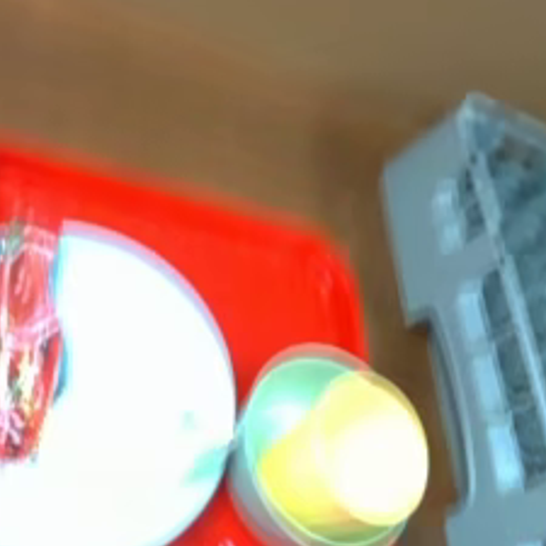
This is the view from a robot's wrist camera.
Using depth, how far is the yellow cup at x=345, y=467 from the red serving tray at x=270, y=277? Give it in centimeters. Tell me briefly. About 18.4 cm apart.
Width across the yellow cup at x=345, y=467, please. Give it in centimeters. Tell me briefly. Looks like 8.9 cm.
